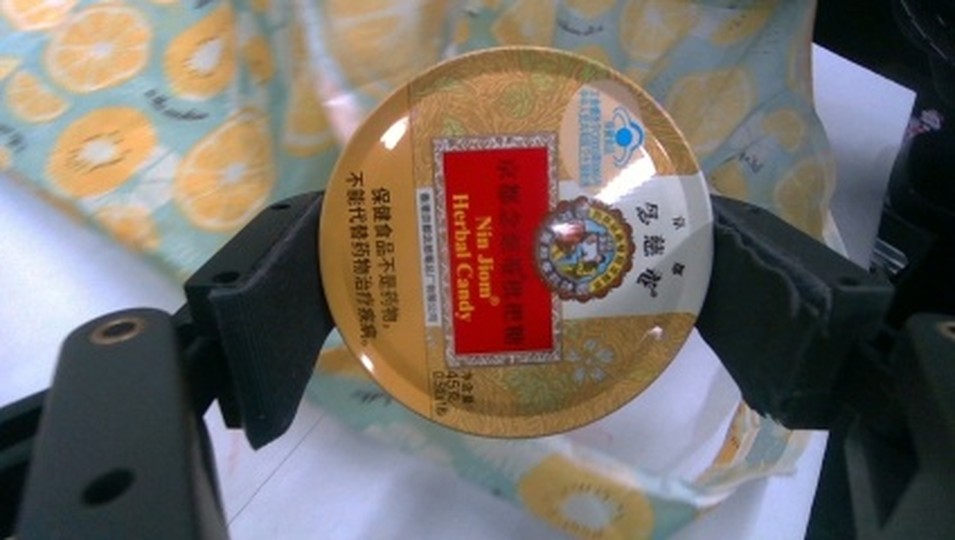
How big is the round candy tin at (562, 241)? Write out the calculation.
Physical size ~ 6.3 cm
Endpoints: (320, 241), (710, 241)
Apparent size = 710 - 320 = 390 px
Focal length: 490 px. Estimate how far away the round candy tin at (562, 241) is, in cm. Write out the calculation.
Depth = focal length * physical size / apparent size = 490 * 6.3 / 390 = 7.9 cm
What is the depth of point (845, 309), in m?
0.06
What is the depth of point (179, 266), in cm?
18.2
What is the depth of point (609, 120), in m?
0.08
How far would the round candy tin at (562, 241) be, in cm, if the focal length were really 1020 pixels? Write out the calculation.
Depth = focal length * physical size / apparent size = 1020 * 6.3 / 390 = 16.5 cm
